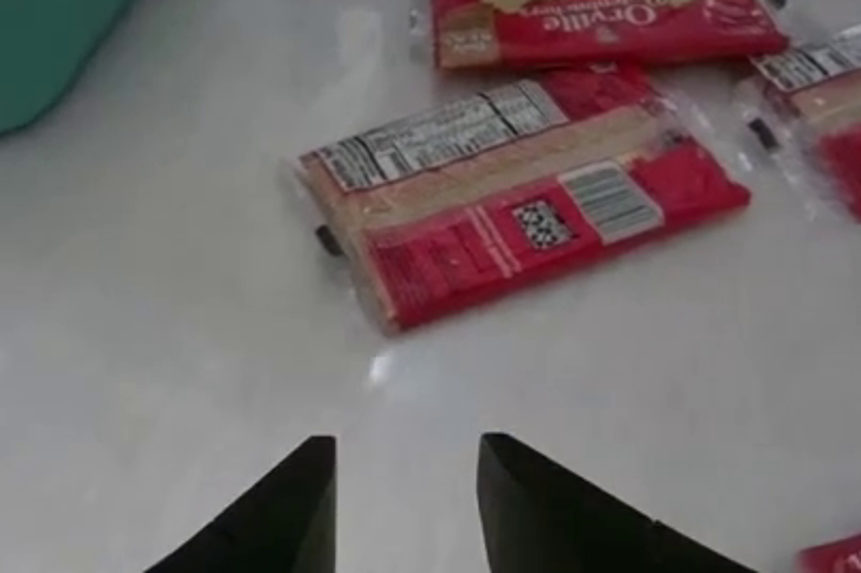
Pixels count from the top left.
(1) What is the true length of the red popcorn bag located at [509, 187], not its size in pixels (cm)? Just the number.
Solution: 15.8
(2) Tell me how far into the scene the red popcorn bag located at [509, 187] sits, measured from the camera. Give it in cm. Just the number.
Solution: 28.2
